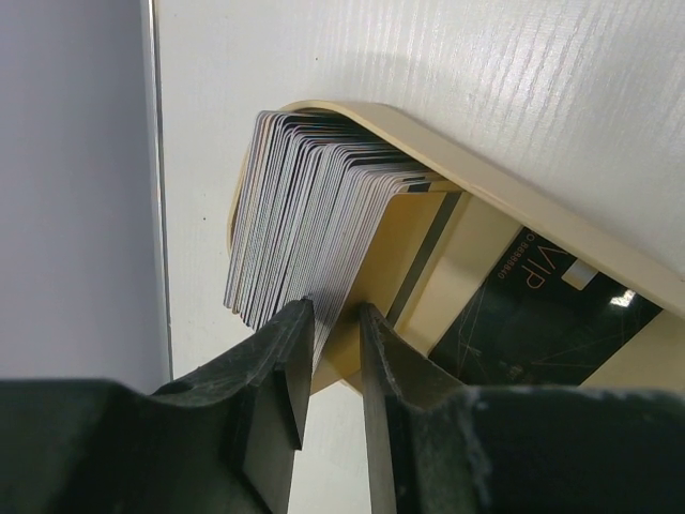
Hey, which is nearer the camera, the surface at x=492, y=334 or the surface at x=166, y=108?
the surface at x=492, y=334
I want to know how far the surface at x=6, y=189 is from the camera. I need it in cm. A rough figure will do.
25 centimetres
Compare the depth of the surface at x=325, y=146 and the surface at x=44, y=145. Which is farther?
the surface at x=44, y=145
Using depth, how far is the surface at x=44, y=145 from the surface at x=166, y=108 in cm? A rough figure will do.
8 centimetres
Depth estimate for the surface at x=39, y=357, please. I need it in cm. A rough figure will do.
30 centimetres
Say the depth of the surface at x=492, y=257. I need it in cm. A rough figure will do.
17 centimetres
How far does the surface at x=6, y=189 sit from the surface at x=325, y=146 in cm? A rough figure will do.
23 centimetres
